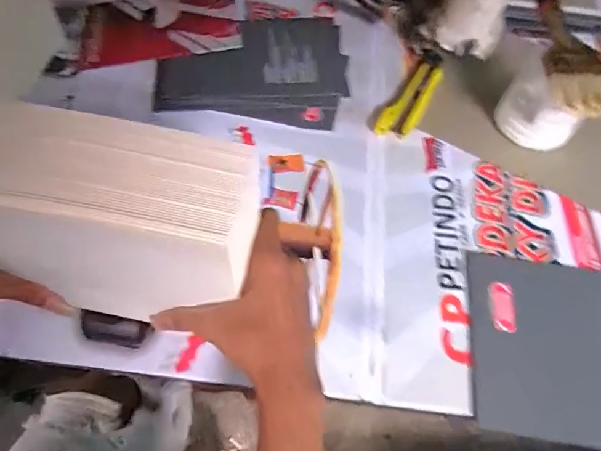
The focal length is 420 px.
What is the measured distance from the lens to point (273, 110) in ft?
1.675

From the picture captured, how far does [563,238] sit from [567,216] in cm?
3.1

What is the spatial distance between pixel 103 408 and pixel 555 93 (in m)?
0.604

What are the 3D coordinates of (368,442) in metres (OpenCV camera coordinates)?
(0.173, 0.551, 1.076)

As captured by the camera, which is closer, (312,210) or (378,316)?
(378,316)

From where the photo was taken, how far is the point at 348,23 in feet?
2.013

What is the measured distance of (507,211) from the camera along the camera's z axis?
1.520 ft

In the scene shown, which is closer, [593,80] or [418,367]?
[418,367]

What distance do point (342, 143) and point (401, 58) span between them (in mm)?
175

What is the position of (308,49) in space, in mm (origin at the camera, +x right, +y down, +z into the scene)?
(11, -233, 560)

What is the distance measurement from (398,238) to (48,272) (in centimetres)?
32.4

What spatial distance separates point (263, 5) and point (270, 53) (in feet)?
0.398

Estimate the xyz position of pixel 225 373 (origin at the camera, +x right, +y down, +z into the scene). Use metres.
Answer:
(-0.064, 0.126, 0.360)

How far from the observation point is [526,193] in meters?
0.475

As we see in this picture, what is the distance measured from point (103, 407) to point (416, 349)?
0.369m

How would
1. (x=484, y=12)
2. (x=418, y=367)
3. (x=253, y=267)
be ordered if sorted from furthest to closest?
(x=484, y=12) → (x=418, y=367) → (x=253, y=267)

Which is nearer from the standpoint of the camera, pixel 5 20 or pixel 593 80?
pixel 593 80

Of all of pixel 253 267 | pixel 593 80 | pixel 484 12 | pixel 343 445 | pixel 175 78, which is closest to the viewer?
pixel 253 267

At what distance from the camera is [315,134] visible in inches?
19.82

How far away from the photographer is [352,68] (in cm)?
55.4

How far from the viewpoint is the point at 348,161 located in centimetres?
48.7

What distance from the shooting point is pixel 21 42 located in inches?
20.62

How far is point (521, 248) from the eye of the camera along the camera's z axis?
0.440 meters
